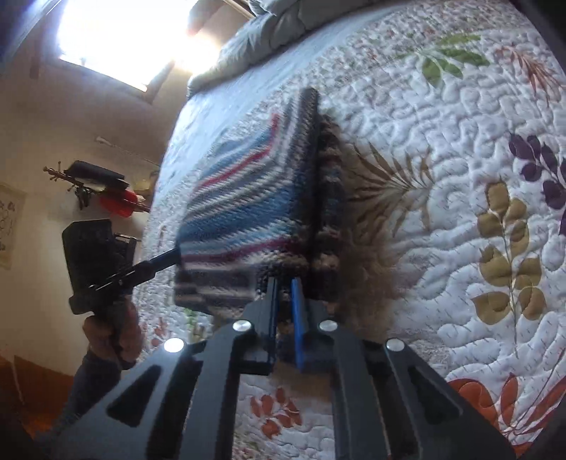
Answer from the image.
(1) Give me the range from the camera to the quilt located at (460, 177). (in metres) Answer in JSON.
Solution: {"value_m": 0.116}
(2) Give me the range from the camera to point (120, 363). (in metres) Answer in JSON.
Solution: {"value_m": 0.192}
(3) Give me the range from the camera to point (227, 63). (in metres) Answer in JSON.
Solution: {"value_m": 0.674}
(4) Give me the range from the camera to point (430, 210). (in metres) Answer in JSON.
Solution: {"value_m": 0.130}
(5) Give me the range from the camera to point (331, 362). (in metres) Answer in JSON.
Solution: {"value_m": 0.066}
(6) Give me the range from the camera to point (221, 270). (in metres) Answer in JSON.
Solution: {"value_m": 0.180}
